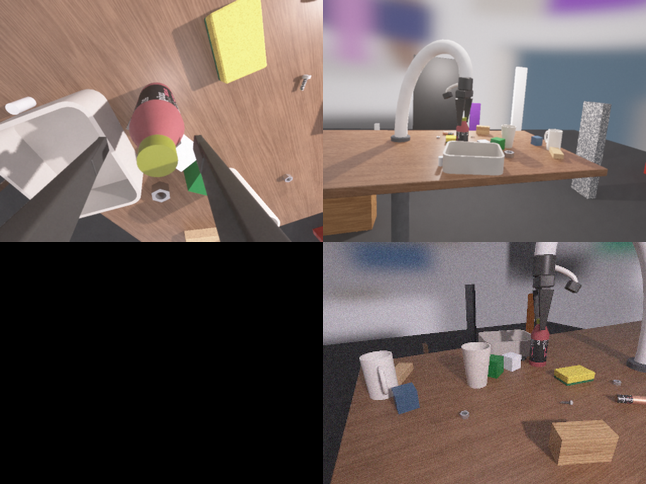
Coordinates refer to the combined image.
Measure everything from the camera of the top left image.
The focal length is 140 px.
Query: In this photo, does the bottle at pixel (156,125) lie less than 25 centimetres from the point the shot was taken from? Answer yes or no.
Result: yes
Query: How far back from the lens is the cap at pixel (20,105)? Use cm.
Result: 20.1 centimetres
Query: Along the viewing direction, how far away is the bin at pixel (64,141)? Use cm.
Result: 25.8 centimetres
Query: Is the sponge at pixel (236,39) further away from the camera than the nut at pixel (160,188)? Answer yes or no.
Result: no
